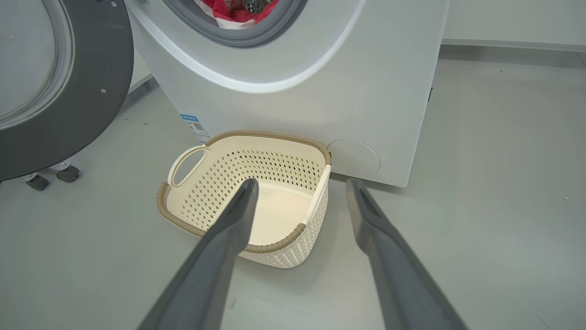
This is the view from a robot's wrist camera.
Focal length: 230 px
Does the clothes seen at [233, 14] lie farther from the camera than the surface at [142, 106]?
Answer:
no
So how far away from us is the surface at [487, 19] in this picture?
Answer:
The depth of the surface at [487, 19] is 61.1 cm.
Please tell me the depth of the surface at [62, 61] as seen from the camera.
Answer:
The z-distance from the camera to the surface at [62, 61] is 32.8 cm.
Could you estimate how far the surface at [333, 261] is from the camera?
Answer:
The depth at the surface at [333, 261] is 39.6 cm.
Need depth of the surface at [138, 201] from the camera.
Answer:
Along the camera's viewing axis, the surface at [138, 201] is 61.5 cm out.
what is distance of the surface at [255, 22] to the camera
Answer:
Along the camera's viewing axis, the surface at [255, 22] is 36.4 cm out.
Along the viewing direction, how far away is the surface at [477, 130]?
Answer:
The distance between the lens and the surface at [477, 130] is 52.7 cm.
